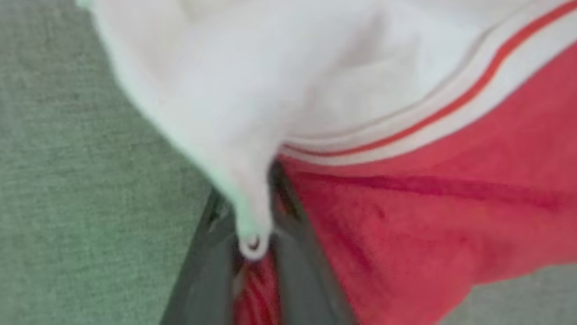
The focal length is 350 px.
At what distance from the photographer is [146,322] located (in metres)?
0.10

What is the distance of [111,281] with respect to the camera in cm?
9.8

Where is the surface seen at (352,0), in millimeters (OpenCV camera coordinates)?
(14, -36, 75)

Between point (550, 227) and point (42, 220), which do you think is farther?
point (550, 227)

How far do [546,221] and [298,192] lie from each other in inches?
2.98

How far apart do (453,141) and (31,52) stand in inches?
4.26

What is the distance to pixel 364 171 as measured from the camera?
0.316 ft

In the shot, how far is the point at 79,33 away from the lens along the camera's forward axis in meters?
0.07

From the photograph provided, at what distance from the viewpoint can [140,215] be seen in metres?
0.09

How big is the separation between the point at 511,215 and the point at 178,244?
0.10 m

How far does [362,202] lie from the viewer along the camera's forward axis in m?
0.10

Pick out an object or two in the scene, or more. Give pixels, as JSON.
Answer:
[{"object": "white sleeve", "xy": [257, 62]}]

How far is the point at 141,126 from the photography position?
3.33 inches

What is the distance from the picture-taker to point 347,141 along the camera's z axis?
0.299ft

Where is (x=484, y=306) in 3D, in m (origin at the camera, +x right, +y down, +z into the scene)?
(0.072, 0.053, 0.135)

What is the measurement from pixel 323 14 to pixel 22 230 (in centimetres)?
9.4

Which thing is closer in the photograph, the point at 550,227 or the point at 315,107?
the point at 315,107
